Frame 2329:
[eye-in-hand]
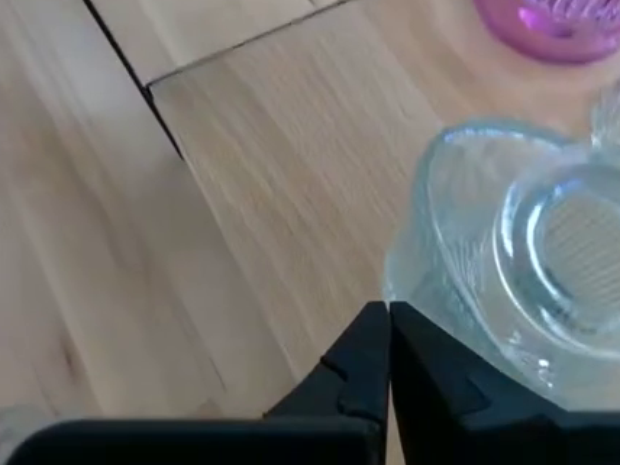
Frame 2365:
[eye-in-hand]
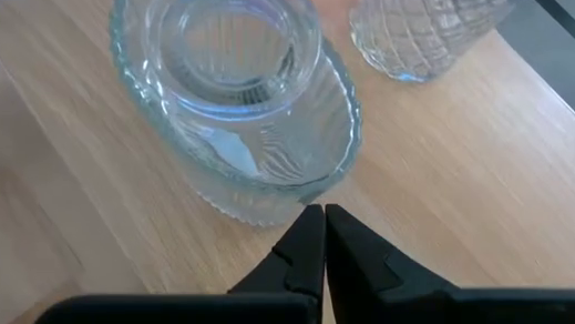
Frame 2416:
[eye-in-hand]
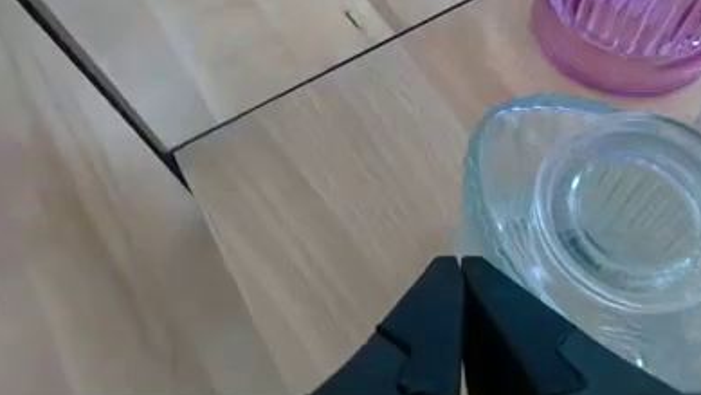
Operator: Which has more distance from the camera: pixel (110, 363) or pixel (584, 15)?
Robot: Pixel (110, 363)
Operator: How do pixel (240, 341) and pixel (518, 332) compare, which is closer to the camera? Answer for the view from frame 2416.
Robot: Pixel (518, 332)
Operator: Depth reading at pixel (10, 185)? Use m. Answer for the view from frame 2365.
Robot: 0.17 metres
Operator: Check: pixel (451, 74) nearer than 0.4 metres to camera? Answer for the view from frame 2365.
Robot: Yes
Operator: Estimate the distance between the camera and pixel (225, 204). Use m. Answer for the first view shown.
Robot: 0.16 metres
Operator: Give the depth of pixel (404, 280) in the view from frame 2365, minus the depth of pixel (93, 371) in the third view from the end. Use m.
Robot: -0.13 metres
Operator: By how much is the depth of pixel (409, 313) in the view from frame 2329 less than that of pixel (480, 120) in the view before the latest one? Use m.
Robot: 0.07 metres
